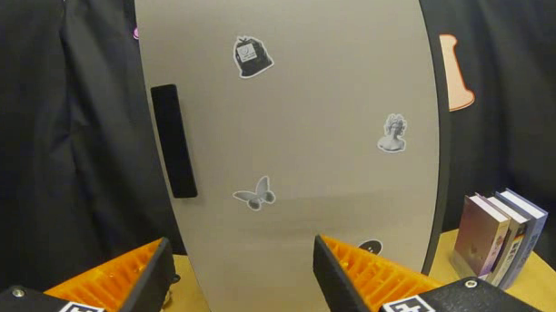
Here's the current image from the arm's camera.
<question>Need depth of the tall pale grey cabinet at (292, 96) from the camera.</question>
<answer>29.9 cm</answer>
<question>Tell me the distance from the camera to the black vertical handle at (173, 141).</question>
<answer>30.6 cm</answer>
<question>Tell me the distance from the viewpoint to the point at (252, 102).</question>
<answer>29.9 cm</answer>
<question>what is distance between the black vertical handle at (173, 141) and the tall pale grey cabinet at (292, 96)</question>
<answer>13.8 cm</answer>
<question>Depth to the point at (75, 57), please.</question>
<answer>86.9 cm</answer>
<question>Compute the depth of the point at (92, 59) in camera coordinates.</question>
<answer>88.7 cm</answer>
